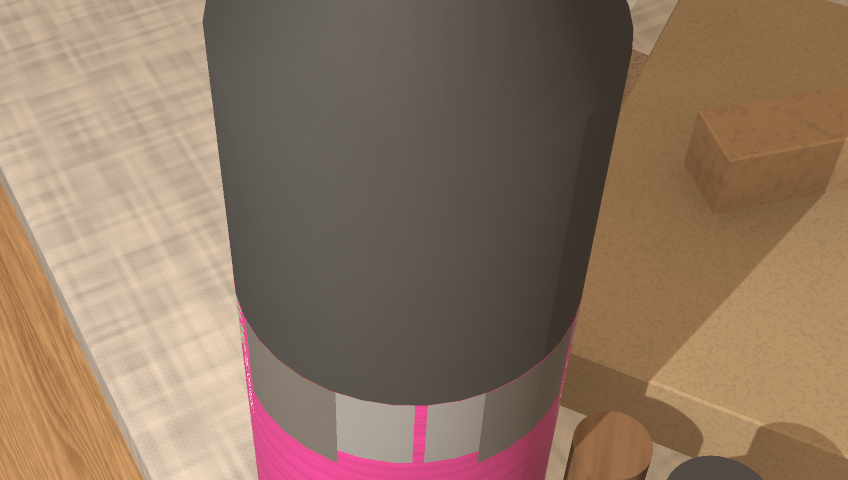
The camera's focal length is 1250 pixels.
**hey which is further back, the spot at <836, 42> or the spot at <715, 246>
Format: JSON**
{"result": "spot at <836, 42>"}

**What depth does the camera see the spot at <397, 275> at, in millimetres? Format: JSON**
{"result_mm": 251}

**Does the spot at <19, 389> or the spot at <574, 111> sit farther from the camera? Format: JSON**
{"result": "spot at <19, 389>"}

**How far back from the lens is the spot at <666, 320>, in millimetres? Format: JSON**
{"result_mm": 406}

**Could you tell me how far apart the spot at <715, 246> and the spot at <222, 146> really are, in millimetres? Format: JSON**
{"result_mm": 220}

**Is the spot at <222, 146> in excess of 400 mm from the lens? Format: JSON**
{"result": false}

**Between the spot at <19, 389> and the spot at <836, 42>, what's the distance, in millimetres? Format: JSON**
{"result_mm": 943}

